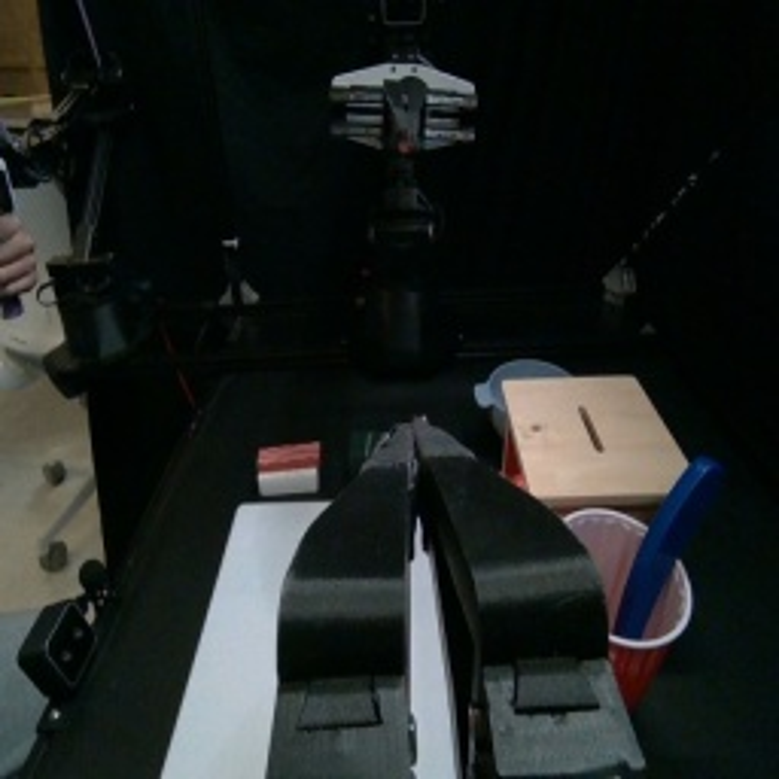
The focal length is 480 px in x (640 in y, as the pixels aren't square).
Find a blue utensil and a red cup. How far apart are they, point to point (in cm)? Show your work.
Blue utensil: at (689, 500), depth ≈ 33.9 cm
Red cup: at (613, 540), depth ≈ 39.5 cm
Offset in the image plane ≈ 4.4 cm
Depth offset = 39.5 − 33.9 = 5.6 cm
Distance = √(offset in the image plane² + depth offset²) = √(4.4² + 5.6²) = 7.1 cm
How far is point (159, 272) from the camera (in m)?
0.905
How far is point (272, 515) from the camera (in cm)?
57.7
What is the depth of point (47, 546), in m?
1.636
